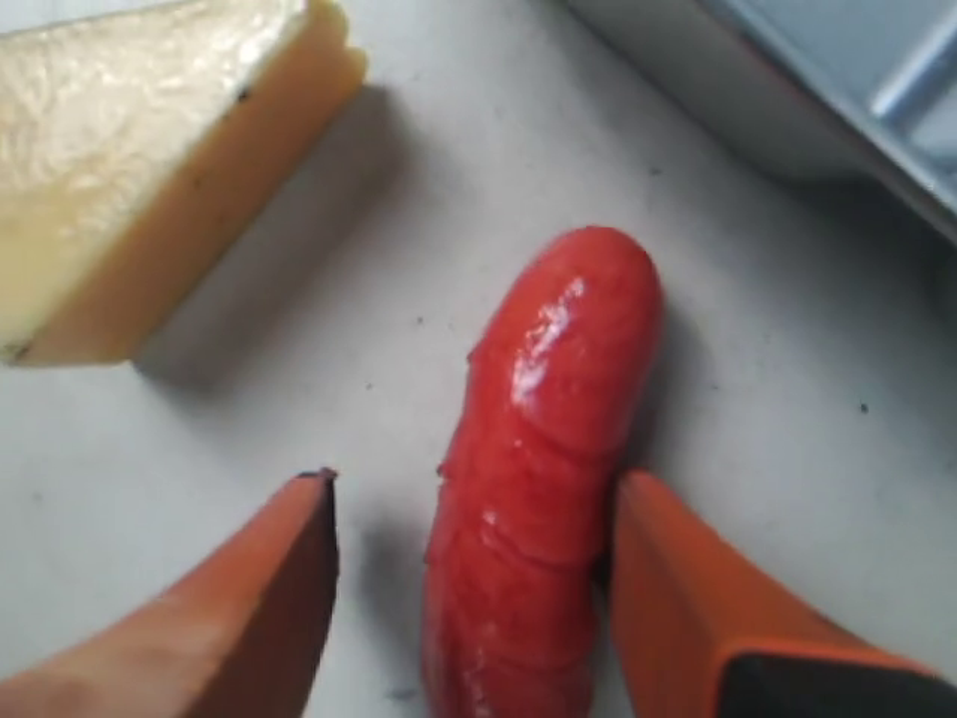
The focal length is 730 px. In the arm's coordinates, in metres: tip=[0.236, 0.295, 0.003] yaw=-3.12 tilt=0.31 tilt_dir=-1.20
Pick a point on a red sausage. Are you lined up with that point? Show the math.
Red sausage: at (542, 462)
Where the gripper would land: (473, 522)
Offset right in the image: about 0.010 m
Offset up in the image: about 0.014 m
Image right, in the arm's axes = (cos(yaw), sin(yaw)) = (cos(-3.12), sin(-3.12)) = (-1.000, -0.022)
Image up, in the arm's axes = (-sin(yaw), cos(yaw)) = (0.022, -1.000)
Move = offset right * image right + offset up * image up = 0.010 * (-1.000, -0.022) + 0.014 * (0.022, -1.000) = (-0.010, -0.014) m
Goal = tip + move = (0.236, 0.295) + (-0.010, -0.014) = (0.226, 0.281) m
Distance to move = sqrt((-0.010)^2 + (-0.014)^2) = 0.017 m
Lined up (within 0.02 m)? 0.017 < 0.02, so yes
